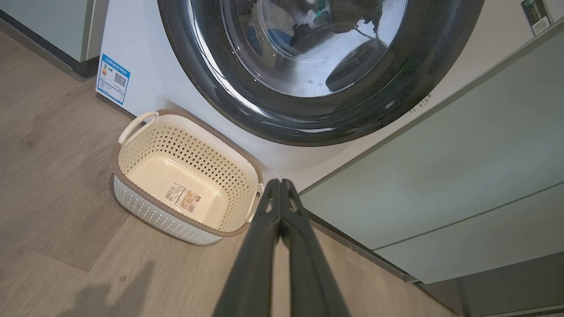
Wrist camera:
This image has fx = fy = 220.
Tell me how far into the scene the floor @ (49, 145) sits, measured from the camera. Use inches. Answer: 17.0 in
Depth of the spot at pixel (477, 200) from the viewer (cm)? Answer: 55.2 cm
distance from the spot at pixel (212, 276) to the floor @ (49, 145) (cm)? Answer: 45.0 cm
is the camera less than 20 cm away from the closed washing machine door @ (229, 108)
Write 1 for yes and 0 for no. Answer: 0
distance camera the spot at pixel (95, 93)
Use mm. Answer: 550 mm
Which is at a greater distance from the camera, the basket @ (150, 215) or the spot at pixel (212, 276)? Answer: the spot at pixel (212, 276)
